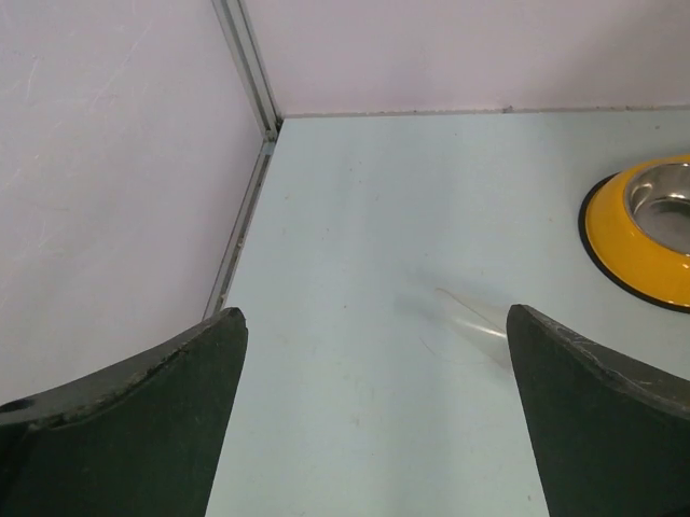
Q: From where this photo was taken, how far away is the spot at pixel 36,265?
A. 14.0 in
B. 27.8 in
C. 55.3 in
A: A
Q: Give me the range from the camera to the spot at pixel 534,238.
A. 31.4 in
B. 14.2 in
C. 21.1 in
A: C
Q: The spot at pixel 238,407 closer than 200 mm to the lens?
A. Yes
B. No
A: B
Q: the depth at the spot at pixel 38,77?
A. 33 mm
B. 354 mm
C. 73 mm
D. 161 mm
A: B
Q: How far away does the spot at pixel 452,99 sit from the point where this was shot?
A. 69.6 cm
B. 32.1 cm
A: A
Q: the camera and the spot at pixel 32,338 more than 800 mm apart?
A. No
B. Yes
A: A
